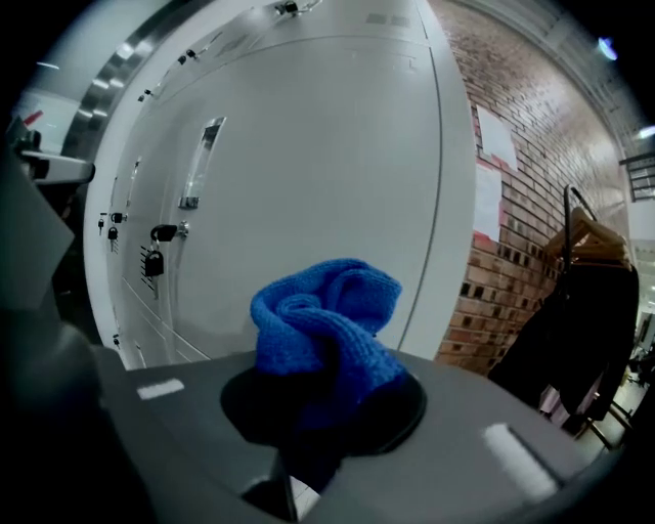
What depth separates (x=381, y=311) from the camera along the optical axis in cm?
9.3

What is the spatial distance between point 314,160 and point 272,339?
11.5cm

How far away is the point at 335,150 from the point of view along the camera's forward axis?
96 mm

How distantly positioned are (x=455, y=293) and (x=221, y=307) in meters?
0.19

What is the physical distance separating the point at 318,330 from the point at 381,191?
9.0cm

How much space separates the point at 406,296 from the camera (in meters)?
0.10

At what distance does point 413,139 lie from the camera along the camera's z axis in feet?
0.28

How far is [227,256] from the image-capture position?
119 mm

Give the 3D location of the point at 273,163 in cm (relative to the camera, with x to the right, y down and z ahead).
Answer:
(-4.2, -7.6, 10.5)

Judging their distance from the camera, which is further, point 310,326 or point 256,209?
point 256,209

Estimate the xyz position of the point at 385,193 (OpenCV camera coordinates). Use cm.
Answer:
(3.7, -4.4, 9.2)

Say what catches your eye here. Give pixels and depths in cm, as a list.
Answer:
- blue cloth (321, 329): 7.0 cm
- grey locker door (306, 173): 10.1 cm

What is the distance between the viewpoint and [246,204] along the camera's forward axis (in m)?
0.11

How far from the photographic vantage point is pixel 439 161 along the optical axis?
83mm

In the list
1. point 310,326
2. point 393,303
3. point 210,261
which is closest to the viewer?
point 310,326

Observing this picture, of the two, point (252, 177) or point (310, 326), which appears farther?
point (252, 177)

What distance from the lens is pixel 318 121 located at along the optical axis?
9.6 cm

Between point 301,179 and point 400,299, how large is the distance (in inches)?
4.24
